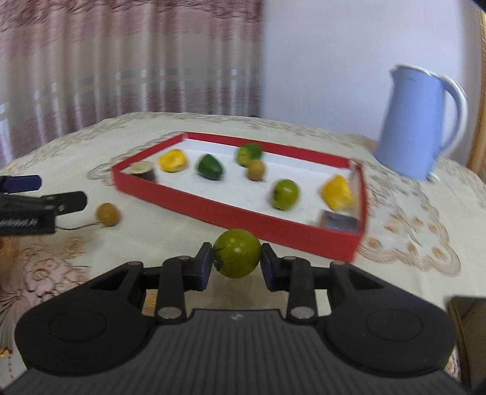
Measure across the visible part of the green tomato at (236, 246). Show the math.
Actual span: about 2.9 cm
Edge pixels: (235, 228), (240, 278)
Apparent span = sqrt((240 - 235)^2 + (278 - 228)^2) = 50 px
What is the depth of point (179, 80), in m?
1.007
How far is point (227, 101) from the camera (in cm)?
128.7
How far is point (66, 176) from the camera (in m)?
0.333
